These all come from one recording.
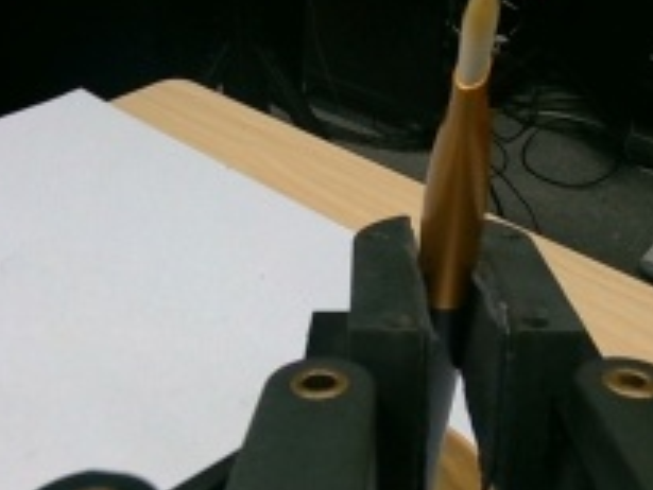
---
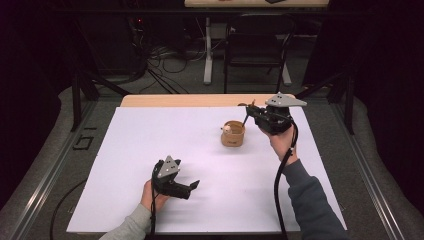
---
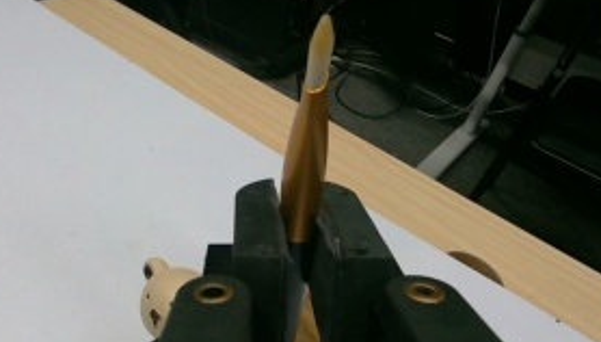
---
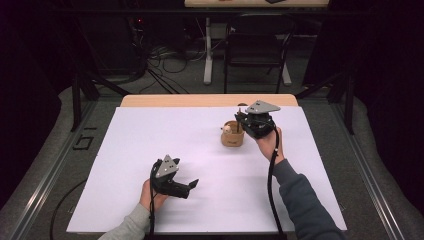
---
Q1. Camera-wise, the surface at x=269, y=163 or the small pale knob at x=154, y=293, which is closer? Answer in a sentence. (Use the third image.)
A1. For the surface at x=269, y=163 versus the small pale knob at x=154, y=293, closer to the camera is the small pale knob at x=154, y=293.

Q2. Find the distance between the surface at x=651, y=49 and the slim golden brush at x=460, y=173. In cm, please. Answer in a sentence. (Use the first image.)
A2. The straight-line distance between the surface at x=651, y=49 and the slim golden brush at x=460, y=173 is 207.7 cm.

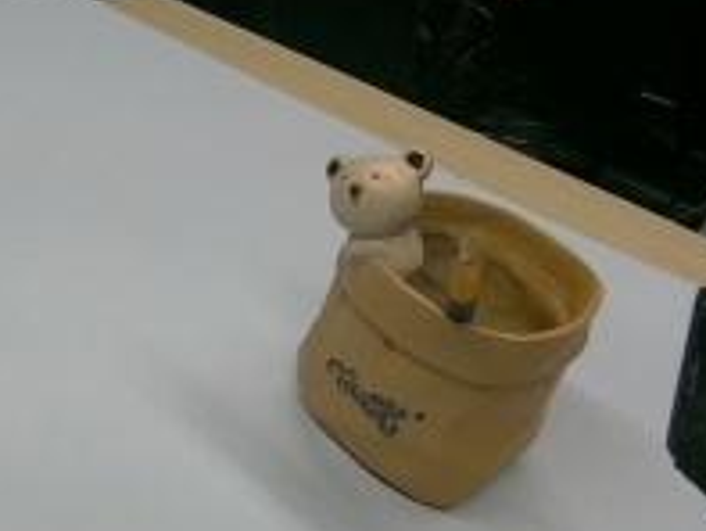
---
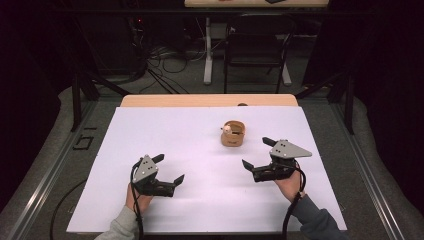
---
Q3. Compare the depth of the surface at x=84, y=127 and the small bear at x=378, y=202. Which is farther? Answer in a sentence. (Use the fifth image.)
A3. Out of the surface at x=84, y=127 and the small bear at x=378, y=202, the one further from the camera is the surface at x=84, y=127.

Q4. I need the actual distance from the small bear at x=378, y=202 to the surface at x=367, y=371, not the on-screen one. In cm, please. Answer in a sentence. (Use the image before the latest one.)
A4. The small bear at x=378, y=202 and the surface at x=367, y=371 are 5.4 cm apart.

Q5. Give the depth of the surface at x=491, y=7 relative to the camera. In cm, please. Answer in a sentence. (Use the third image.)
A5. As far as I can tell, the surface at x=491, y=7 is 181.1 cm from the camera.

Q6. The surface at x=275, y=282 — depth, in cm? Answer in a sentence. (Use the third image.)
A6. The surface at x=275, y=282 appears at a camera distance of 7.5 cm.

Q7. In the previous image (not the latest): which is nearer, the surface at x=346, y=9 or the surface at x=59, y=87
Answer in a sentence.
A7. Depth-wise, of the surface at x=346, y=9 and the surface at x=59, y=87, the nearer is the surface at x=59, y=87.

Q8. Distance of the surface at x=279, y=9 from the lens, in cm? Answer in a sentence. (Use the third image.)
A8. The camera is separated from the surface at x=279, y=9 by 158.7 cm.

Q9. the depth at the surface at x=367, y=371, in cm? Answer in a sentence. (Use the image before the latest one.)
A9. In camera coordinates, the surface at x=367, y=371 has a depth of 24.7 cm.

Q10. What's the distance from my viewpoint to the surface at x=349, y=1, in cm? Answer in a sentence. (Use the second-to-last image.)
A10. The camera sees the surface at x=349, y=1 at a depth of 165.8 cm.

